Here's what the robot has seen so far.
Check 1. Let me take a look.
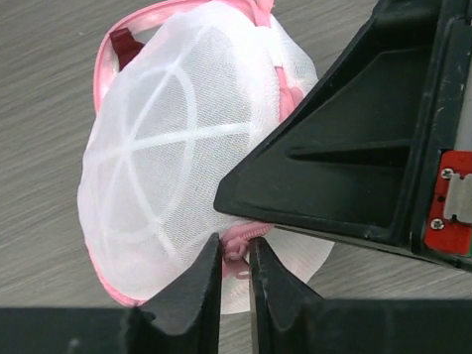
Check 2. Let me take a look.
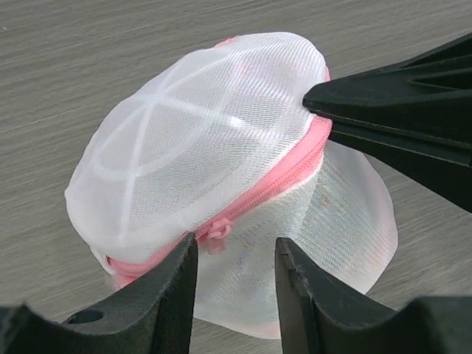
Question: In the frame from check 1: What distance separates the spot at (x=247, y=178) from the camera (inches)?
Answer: 5 inches

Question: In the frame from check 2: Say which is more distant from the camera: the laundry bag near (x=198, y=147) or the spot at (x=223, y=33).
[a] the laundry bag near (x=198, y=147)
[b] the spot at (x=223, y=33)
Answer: [b]

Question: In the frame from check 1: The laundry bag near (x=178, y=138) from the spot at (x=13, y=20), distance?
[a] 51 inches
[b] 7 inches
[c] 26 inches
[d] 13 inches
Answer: [d]

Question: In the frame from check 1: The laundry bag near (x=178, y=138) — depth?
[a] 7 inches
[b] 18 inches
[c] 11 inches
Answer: [a]

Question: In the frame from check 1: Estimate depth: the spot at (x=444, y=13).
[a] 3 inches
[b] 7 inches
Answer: [a]

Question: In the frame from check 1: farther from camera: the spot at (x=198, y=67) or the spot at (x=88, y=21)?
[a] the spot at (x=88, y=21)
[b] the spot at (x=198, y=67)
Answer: [a]

